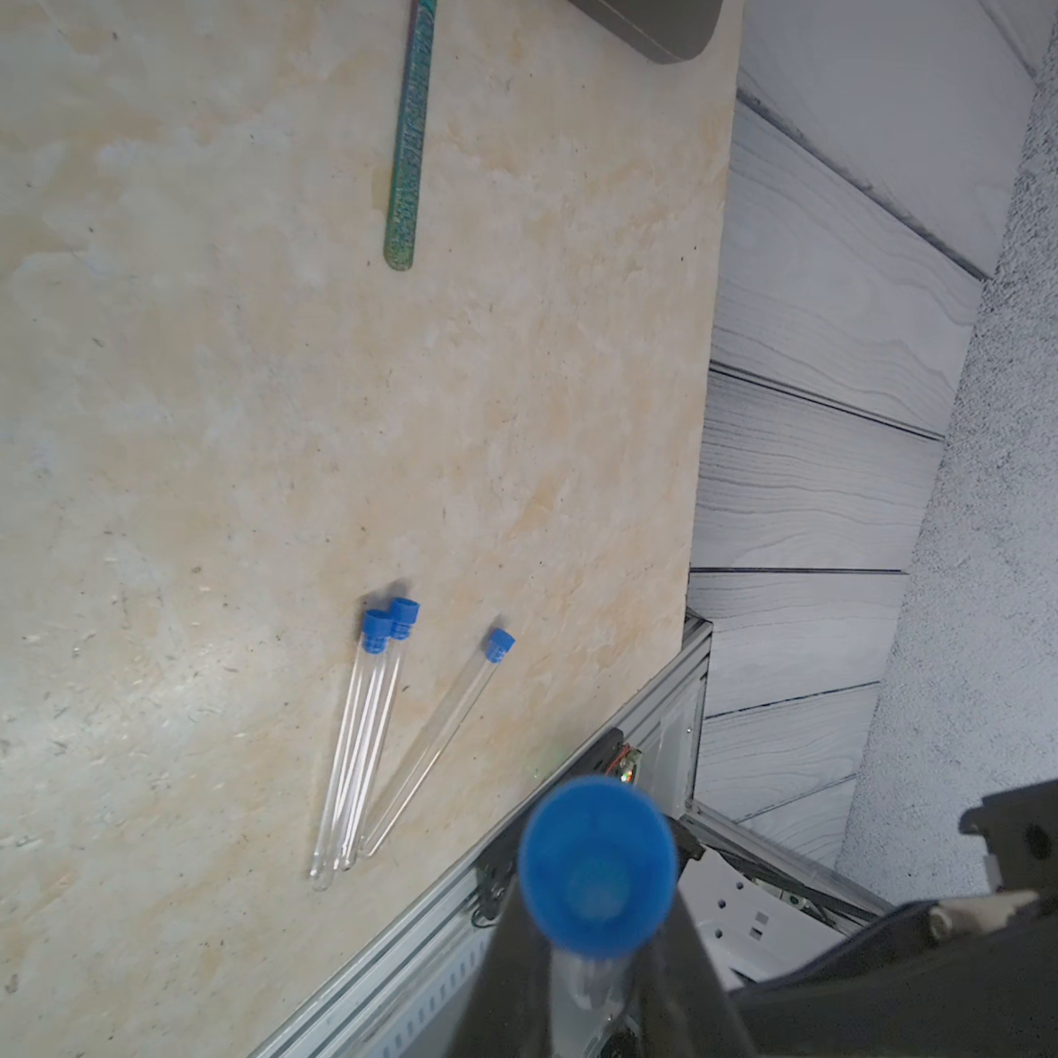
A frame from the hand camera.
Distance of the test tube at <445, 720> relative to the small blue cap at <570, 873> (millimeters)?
My estimate is 365 millimeters.
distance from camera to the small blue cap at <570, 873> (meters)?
Approximately 0.065 meters.
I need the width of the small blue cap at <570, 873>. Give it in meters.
Probably around 0.018 meters.
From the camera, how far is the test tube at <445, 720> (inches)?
Roughly 16.2 inches from the viewpoint.
